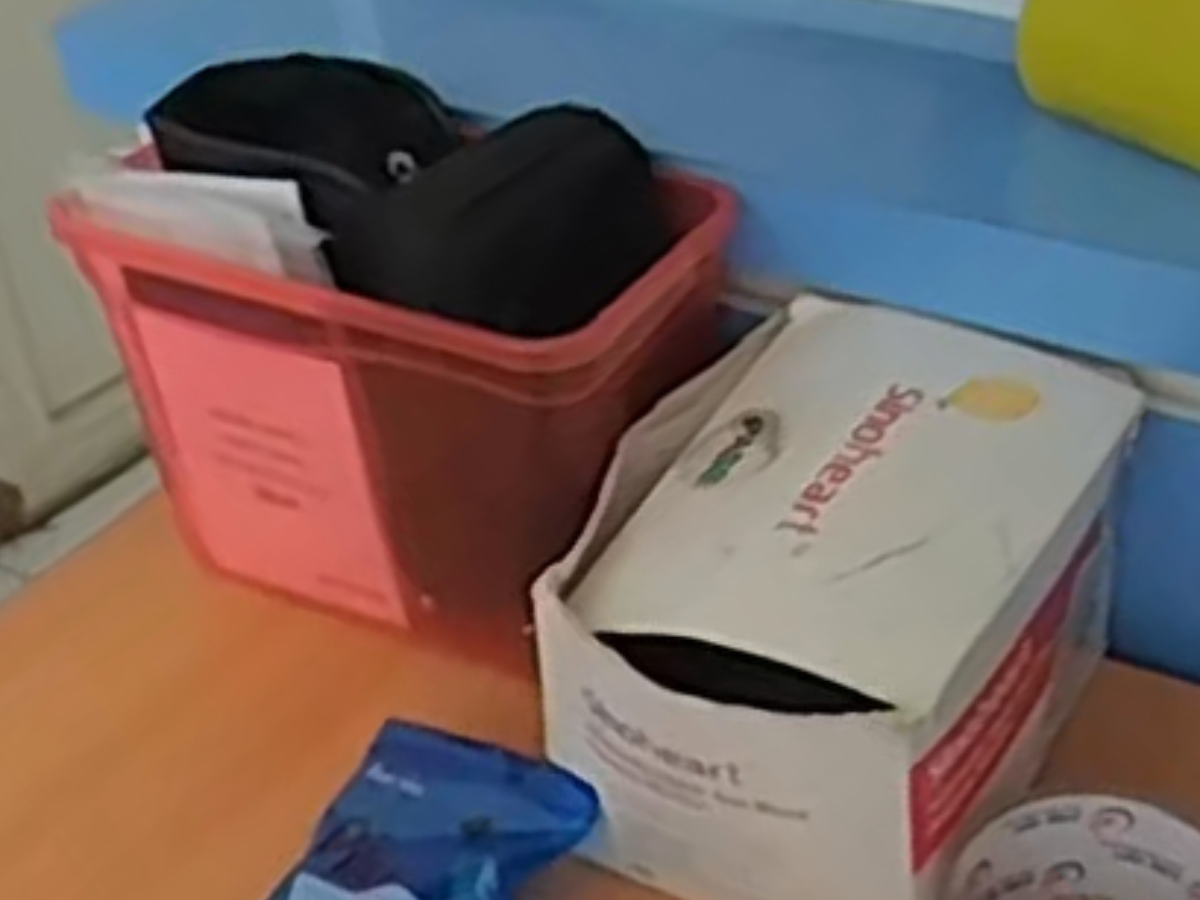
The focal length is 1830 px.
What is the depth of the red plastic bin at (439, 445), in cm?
60.7
